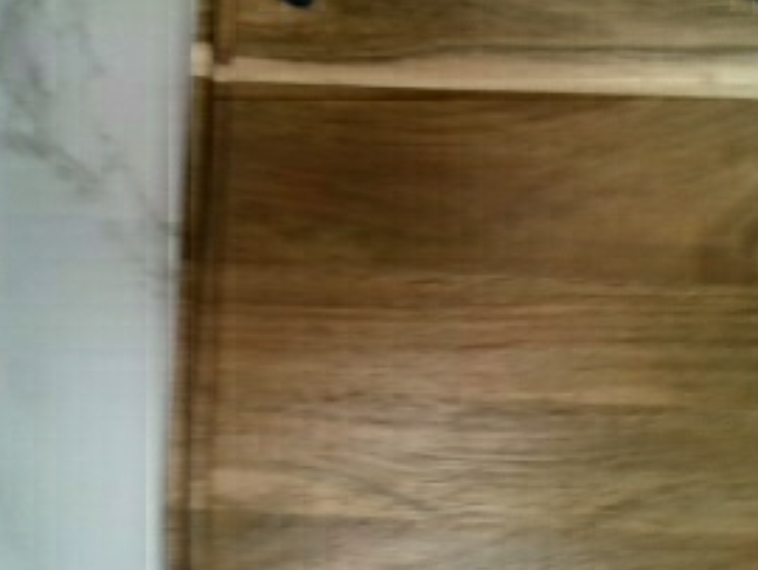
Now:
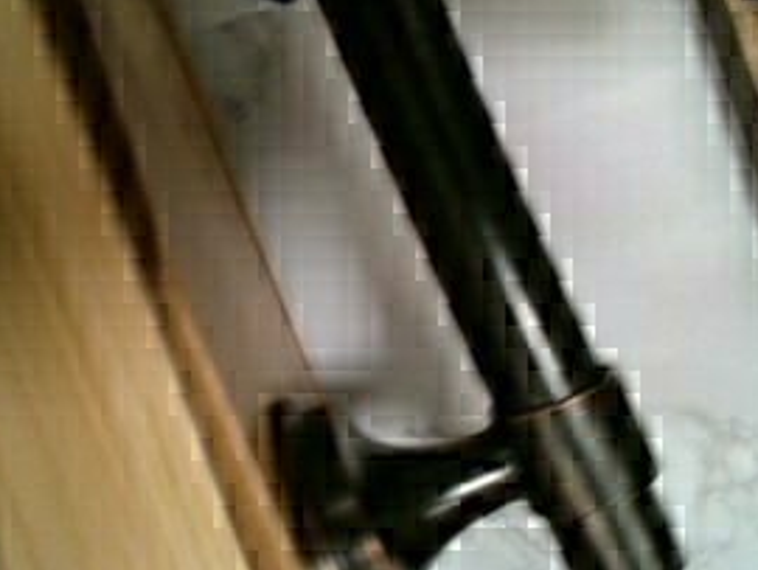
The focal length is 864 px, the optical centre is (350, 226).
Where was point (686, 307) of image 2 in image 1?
[86, 535]
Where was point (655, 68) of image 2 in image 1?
[136, 355]
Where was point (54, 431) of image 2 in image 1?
out of view
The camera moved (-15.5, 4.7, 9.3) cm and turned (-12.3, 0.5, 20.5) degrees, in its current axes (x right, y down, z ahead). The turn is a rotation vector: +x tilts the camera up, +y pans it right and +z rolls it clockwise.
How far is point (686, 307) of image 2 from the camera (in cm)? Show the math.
In image 1: (86, 535)
Lens distortion: small
Corrected for the turn = (86, 535) rotated by (12.3, -0.5, -20.5) degrees = (180, 410)
Shift in x = 180 - 686 = -506 px
Pixels from centre = 180 - 350 = -170 px
Depth = (focal length × move right - pixels from centre × move ahead) / shift = (864 × (-15.5) - (-170) × 9.3) / (-506) = (-13392 - (-1581)) / (-506) = -11811 / (-506) = 23.3 cm
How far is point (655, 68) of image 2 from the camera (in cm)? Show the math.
In image 1: (136, 355)
Lens distortion: small
Corrected for the turn = (136, 355) rotated by (12.3, -0.5, -20.5) degrees = (157, 239)
Shift in x = 157 - 655 = -498 px
Pixels from centre = 157 - 350 = -193 px
Depth = (focal length × move right - pixels from centre × move ahead) / shift = (864 × (-15.5) - (-193) × 9.3) / (-498) = (-13392 - (-1794.9)) / (-498) = -11597.1 / (-498) = 23.3 cm
